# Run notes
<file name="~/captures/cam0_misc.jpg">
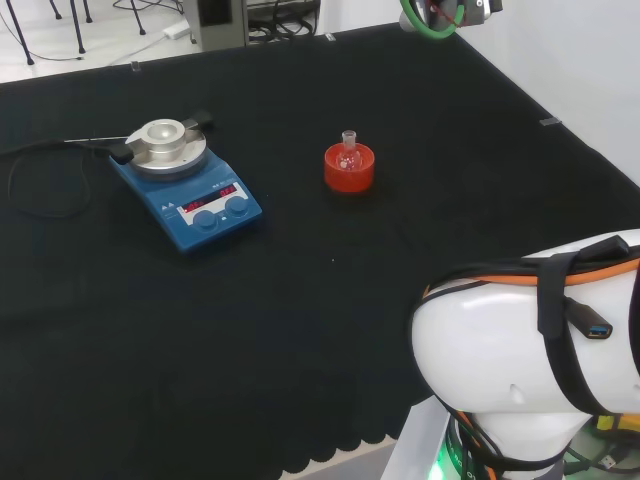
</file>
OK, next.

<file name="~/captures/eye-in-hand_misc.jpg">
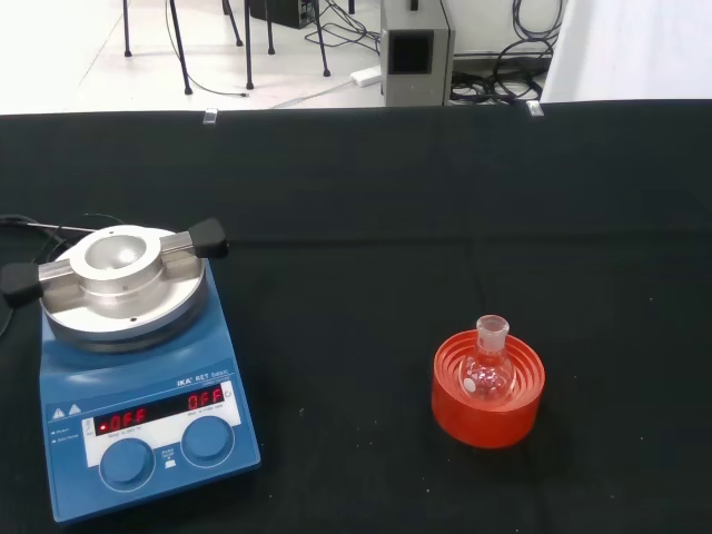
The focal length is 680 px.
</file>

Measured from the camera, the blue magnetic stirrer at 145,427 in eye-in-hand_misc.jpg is 0.55 m away.
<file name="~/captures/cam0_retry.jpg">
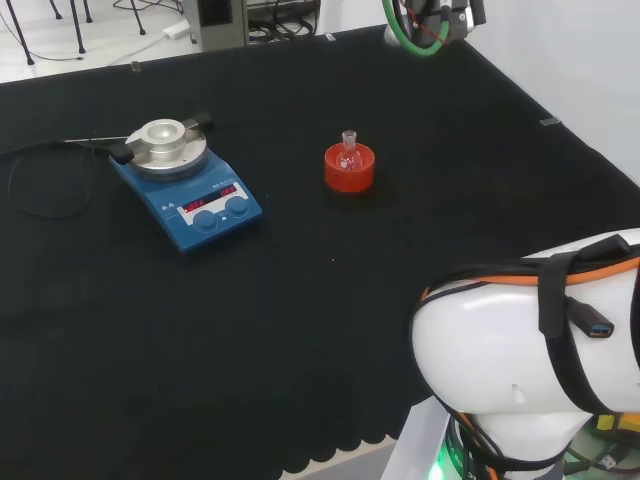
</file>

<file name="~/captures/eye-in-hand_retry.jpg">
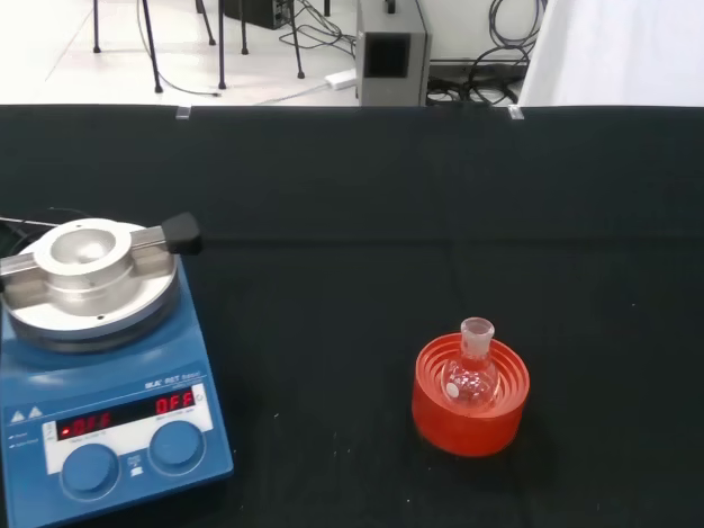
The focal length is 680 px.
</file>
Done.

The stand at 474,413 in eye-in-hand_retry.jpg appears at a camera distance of 0.55 m.
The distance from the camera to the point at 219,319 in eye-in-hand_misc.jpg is 0.62 m.
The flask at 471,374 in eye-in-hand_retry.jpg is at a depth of 0.57 m.
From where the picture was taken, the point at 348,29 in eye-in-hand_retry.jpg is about 3.20 m away.
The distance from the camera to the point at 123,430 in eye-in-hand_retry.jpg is 0.53 m.
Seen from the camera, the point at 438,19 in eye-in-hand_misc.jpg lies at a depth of 2.41 m.
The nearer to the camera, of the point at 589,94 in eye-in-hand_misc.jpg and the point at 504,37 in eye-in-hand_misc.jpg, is the point at 589,94 in eye-in-hand_misc.jpg.
